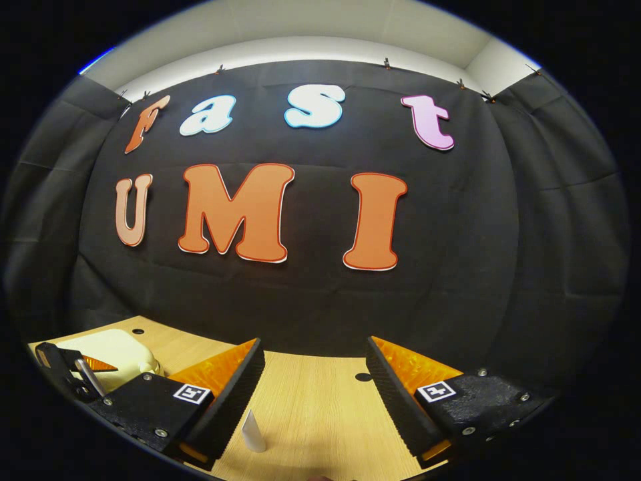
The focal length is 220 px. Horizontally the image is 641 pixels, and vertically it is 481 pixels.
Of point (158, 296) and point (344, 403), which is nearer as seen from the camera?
point (344, 403)

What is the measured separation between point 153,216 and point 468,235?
99.0 cm

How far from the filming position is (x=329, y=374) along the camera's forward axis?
1.841ft

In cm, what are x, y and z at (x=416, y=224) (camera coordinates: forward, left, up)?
(55.9, -26.2, 5.6)

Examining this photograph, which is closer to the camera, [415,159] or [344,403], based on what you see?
[344,403]

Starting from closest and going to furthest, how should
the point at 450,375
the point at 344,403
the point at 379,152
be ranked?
the point at 450,375 < the point at 344,403 < the point at 379,152

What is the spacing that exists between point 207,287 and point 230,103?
0.674 metres

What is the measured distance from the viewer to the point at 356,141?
542mm

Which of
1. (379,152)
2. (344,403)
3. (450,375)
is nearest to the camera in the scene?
(450,375)

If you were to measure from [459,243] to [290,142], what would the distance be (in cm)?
57.7

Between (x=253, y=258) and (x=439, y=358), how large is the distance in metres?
0.741

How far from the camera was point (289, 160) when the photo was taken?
542 mm

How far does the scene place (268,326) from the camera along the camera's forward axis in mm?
586

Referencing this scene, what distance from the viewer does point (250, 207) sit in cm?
54.4

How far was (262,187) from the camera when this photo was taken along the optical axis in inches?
21.26

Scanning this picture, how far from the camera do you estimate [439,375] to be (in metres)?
0.077

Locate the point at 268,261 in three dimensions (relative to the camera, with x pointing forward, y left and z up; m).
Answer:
(0.558, 0.134, -0.060)

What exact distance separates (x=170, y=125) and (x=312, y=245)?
722mm

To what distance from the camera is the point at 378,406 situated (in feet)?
1.306

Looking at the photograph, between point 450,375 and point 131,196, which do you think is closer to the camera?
point 450,375

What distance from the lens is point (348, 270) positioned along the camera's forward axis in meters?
0.564

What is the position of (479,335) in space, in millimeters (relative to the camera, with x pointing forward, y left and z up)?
(587, -604, -373)

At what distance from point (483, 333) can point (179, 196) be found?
117.4 cm
